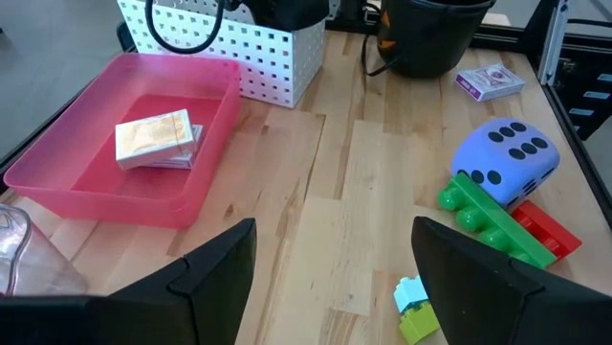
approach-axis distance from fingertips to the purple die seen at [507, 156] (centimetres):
22
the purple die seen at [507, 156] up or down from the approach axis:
down
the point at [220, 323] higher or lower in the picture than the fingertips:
lower
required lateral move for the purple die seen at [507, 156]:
right
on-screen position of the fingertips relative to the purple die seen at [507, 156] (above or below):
below
